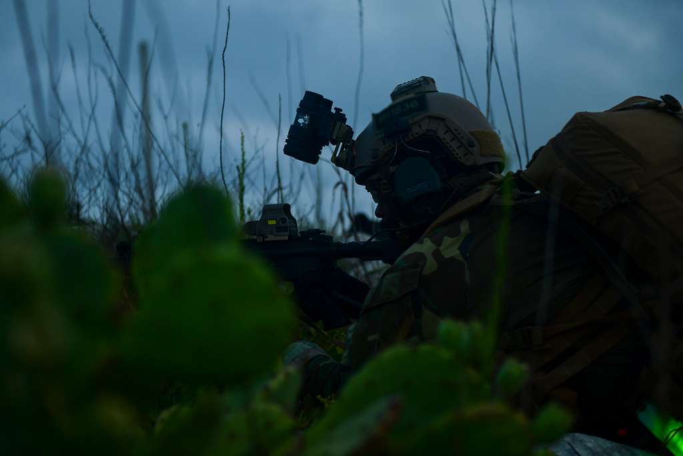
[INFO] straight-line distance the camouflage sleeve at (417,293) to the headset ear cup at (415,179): 0.8 feet
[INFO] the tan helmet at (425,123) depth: 6.1 feet
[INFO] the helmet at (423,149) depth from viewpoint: 6.2 feet
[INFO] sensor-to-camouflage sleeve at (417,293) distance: 5.5 feet
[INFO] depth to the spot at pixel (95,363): 2.6 feet
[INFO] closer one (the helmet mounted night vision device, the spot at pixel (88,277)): The spot at pixel (88,277)
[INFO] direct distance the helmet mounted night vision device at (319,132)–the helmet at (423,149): 0.8 feet
